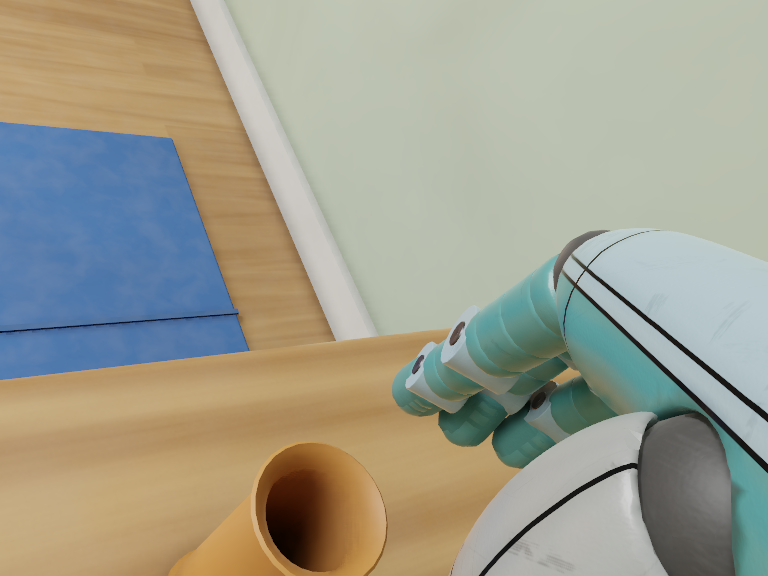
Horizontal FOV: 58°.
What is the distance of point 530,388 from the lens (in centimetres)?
22.2

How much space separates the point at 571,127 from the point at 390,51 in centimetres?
43.3

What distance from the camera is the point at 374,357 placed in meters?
0.410

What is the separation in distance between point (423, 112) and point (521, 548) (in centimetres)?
115.5

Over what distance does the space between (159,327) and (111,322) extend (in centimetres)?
8.0

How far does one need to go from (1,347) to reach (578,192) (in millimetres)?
866

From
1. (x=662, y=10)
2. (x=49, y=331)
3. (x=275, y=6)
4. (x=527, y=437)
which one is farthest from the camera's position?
(x=275, y=6)

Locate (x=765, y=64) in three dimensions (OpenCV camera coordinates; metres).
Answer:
(0.422, -0.247, 0.766)

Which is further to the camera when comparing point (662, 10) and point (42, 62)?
point (42, 62)

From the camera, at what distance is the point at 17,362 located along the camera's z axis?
1023mm

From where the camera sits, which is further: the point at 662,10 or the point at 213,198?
the point at 213,198

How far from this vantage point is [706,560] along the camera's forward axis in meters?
0.076

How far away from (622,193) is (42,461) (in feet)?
2.612

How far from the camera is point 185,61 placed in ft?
5.492

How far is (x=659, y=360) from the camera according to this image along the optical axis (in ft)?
0.312

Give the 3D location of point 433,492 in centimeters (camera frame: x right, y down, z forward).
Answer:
(2.7, 11.0, 37.3)

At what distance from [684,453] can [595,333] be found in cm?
3.5

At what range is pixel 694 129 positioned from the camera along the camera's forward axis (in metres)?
0.830

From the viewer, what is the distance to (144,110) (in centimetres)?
150.0

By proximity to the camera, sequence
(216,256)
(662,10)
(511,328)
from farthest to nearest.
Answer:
(216,256) > (662,10) > (511,328)

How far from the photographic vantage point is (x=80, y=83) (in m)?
1.449

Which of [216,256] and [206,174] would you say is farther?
[206,174]

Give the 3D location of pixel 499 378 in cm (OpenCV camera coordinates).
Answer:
(3.1, 2.5, 18.9)
